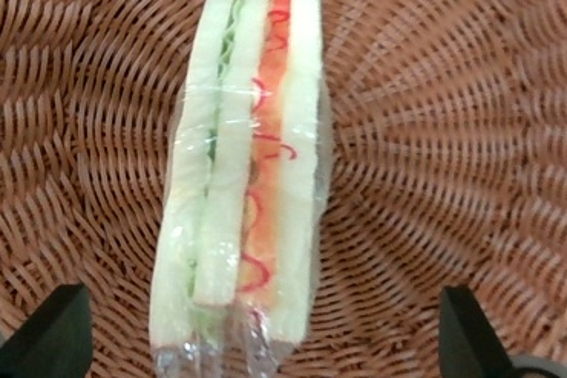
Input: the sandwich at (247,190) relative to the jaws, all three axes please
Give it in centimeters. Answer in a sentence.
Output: You'd move 0.9 cm to the left, 2.0 cm up and 3.4 cm forward.
